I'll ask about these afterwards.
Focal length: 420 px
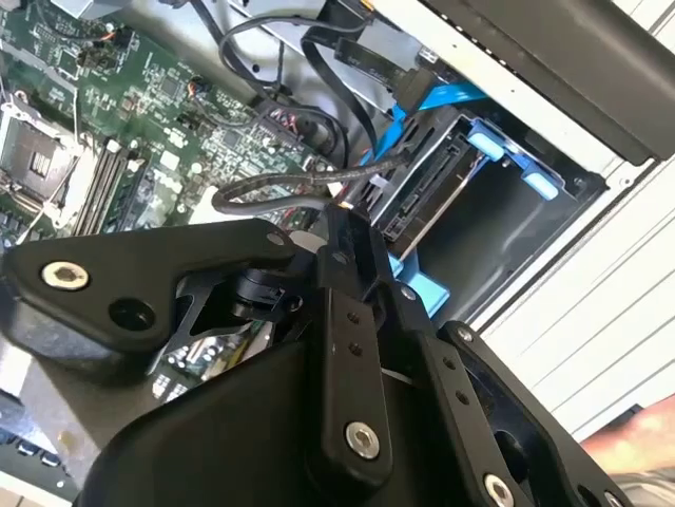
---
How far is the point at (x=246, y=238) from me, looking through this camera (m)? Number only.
0.105
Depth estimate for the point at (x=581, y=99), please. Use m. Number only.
0.157
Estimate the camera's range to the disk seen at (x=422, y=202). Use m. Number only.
0.202
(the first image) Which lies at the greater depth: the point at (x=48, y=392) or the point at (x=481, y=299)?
point at (x=481, y=299)
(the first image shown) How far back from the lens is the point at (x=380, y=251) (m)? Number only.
0.145
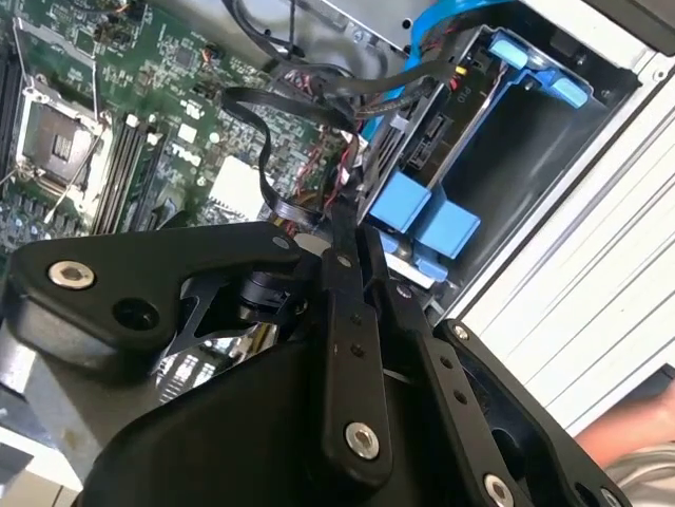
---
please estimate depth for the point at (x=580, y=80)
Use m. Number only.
0.181
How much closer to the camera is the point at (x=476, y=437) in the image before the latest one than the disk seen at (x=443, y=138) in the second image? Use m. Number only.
0.128
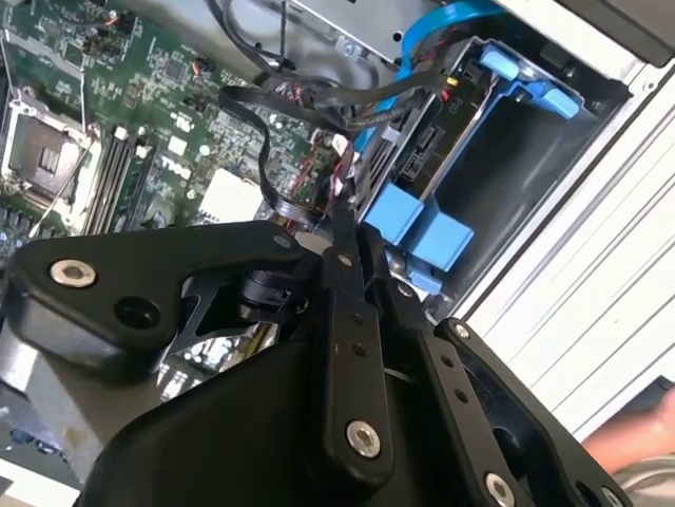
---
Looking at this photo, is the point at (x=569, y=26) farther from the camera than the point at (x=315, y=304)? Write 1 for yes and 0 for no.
1
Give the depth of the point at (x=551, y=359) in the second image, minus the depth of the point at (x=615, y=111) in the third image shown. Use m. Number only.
0.246
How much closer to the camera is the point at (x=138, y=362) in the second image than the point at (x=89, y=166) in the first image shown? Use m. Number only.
0.285
